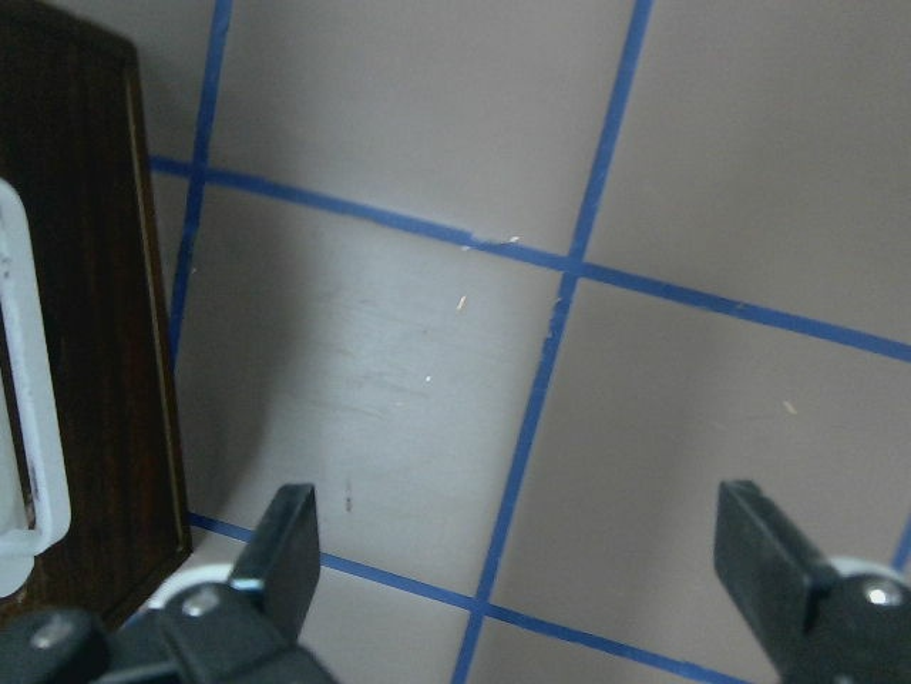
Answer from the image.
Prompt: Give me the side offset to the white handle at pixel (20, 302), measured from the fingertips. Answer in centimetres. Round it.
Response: Best guess: 19 centimetres to the left.

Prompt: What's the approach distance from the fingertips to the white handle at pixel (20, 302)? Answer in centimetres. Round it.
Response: Looks like 11 centimetres.

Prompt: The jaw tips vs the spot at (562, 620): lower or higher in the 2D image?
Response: In the 2D image, the jaw tips appear higher than the spot at (562, 620).

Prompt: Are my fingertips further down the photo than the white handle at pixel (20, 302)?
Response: Yes.

